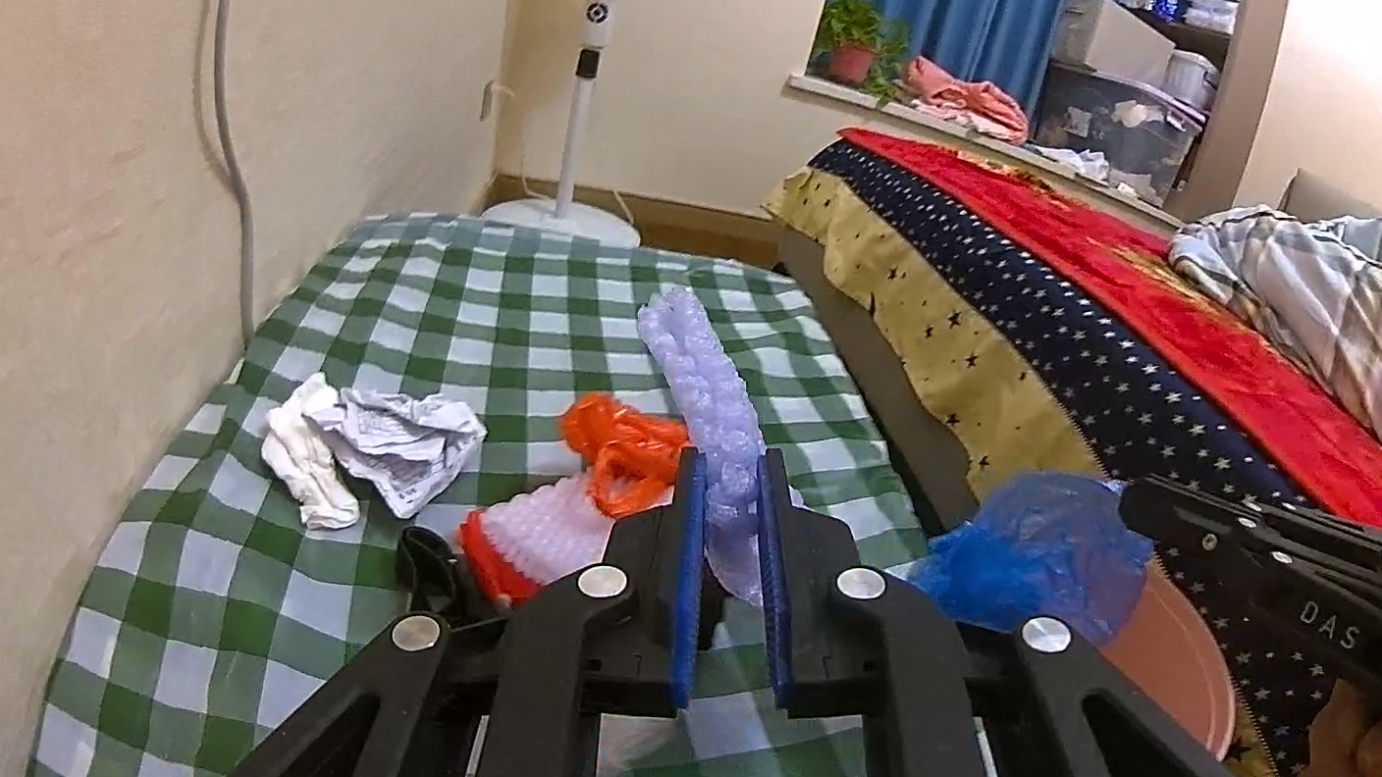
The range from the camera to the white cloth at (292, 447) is 25.2 centimeters.
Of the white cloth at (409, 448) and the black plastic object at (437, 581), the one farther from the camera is the white cloth.
